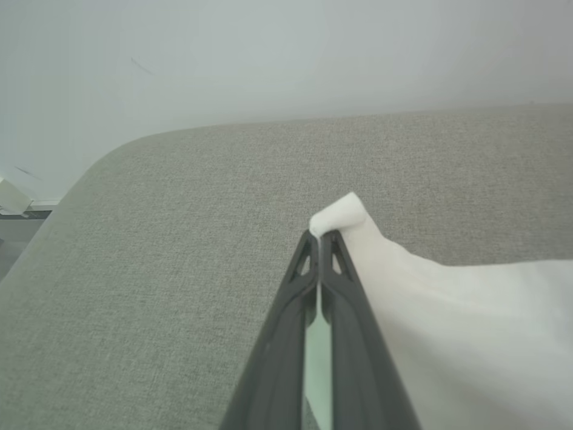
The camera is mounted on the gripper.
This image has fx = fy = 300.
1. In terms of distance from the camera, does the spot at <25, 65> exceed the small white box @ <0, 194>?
nope
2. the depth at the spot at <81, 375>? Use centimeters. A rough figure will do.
Around 17 centimeters.
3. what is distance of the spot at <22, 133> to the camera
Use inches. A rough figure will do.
About 25 inches from the camera.
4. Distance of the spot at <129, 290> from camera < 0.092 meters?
nope
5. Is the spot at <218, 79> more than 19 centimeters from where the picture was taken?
yep
